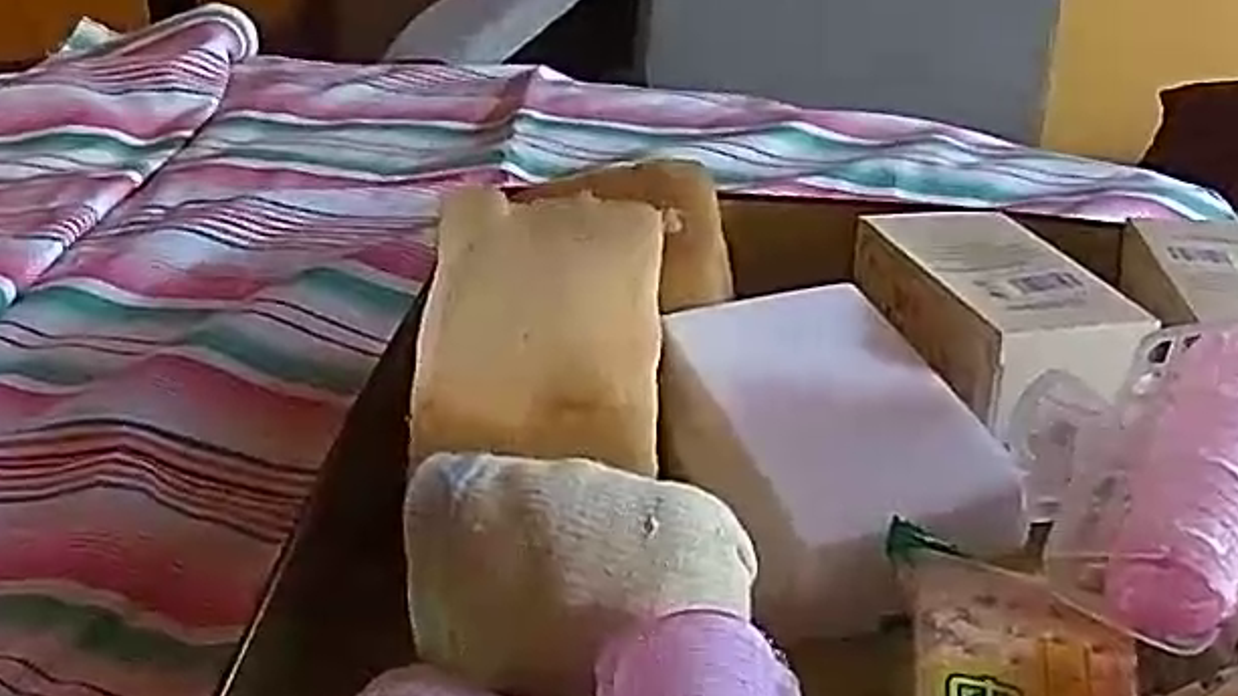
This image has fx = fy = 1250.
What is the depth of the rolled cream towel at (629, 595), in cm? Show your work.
Physical size ≈ 6.9 cm
Edge pixels: (409, 585), (750, 601)
Size in pixels = √((750 - 409)² + (601 - 585)²) = 341 px
Depth = focal length · physical size / size in pixels = 1250 · 6.9 / 341 = 25.3 cm
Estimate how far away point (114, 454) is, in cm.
35.7
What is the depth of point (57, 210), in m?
0.515
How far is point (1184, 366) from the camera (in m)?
0.234
